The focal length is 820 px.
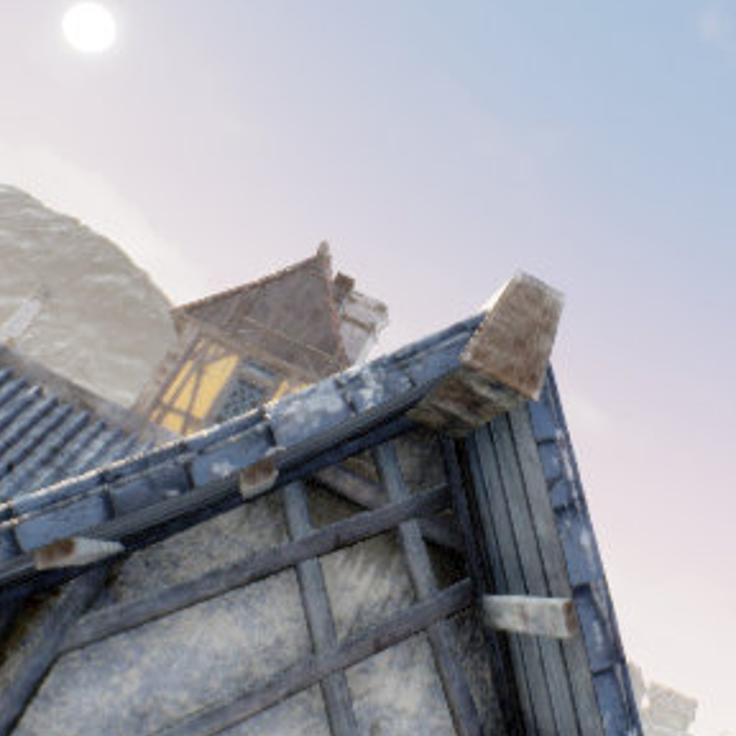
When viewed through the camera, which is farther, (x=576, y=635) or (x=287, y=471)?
(x=287, y=471)

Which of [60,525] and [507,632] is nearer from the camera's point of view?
[60,525]

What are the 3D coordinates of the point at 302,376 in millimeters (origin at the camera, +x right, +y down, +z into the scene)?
(-1350, 69, 19976)

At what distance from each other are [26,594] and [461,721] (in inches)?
54.9

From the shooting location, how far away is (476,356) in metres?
2.22

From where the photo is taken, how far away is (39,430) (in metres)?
9.19

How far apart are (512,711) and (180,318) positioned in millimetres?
18399

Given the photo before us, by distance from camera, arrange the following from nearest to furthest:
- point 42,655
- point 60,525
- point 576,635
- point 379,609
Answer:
point 60,525 → point 576,635 → point 42,655 → point 379,609

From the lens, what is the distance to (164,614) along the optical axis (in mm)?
2803

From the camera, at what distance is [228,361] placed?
66.2 feet

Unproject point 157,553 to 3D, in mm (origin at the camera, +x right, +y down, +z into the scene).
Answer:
(-633, 557, 2860)

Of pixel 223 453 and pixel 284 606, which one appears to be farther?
pixel 284 606

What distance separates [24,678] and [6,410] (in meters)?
7.07

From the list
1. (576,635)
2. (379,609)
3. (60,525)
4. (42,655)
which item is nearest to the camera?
(60,525)

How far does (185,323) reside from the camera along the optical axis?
824 inches

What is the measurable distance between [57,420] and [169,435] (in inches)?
44.5

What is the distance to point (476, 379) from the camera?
90.2 inches

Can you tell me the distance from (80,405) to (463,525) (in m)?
7.45

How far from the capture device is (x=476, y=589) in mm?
2930

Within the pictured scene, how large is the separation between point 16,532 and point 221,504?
92cm

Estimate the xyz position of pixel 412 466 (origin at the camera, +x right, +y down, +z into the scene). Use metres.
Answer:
(0.19, 0.33, 3.03)

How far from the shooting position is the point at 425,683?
2.89 meters

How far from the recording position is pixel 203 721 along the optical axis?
2.75 m
